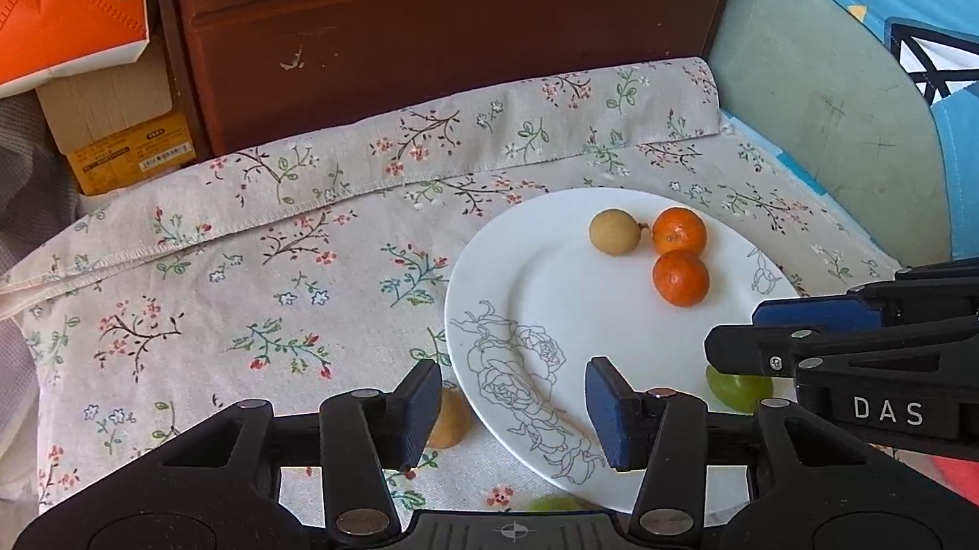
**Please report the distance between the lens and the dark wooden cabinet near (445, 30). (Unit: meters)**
0.316 meters

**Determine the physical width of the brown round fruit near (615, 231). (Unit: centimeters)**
2.9 centimeters

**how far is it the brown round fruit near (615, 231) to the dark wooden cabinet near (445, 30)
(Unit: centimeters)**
16.9 centimeters

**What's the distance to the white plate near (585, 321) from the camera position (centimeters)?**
26.3 centimeters

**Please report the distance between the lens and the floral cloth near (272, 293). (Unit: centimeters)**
25.6 centimeters

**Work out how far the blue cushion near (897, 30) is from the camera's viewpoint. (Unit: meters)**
0.294 meters

